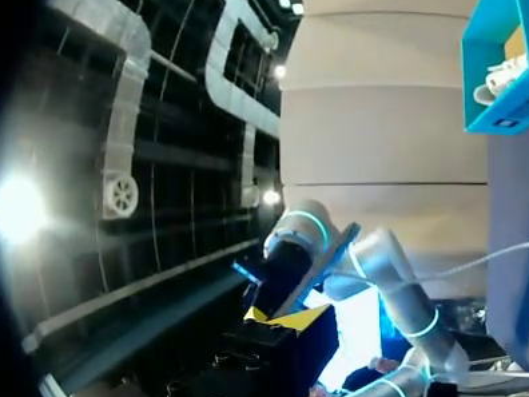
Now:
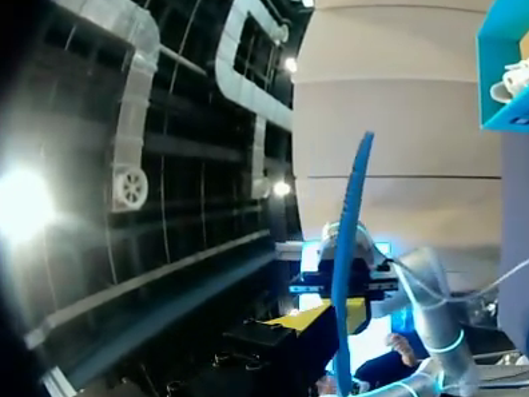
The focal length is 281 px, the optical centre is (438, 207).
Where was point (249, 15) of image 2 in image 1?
[239, 22]
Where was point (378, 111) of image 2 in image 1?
[365, 118]
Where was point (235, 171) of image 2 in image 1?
[225, 180]
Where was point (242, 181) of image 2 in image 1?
[231, 189]
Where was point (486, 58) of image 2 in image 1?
[470, 61]
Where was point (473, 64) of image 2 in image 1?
[458, 68]
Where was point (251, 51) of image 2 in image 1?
[241, 58]
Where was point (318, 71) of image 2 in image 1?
[306, 78]
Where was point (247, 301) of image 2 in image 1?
[238, 310]
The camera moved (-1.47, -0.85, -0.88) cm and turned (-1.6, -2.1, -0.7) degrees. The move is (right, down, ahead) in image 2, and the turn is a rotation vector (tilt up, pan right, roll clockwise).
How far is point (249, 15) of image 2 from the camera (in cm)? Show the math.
In image 1: (239, 22)
Lens distortion: too large to triangulate
Depth by eye ≈ 362.5 cm
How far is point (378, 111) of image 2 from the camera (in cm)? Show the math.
In image 1: (365, 118)
Lens distortion: too large to triangulate
Depth by eye ≈ 175.2 cm
